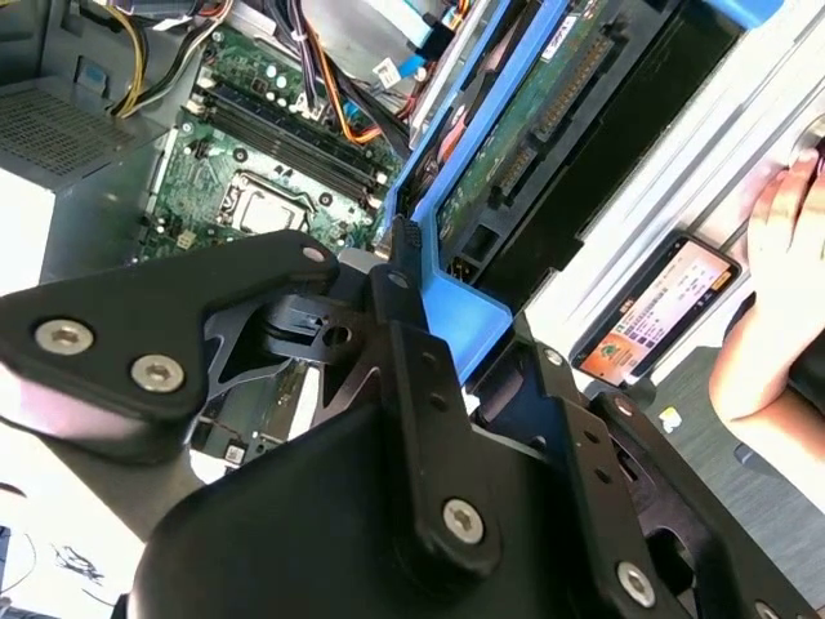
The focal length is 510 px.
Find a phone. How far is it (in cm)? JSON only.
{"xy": [686, 274], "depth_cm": 46.0}
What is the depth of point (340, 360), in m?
0.11
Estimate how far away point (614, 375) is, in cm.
51.9
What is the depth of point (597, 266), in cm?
47.2
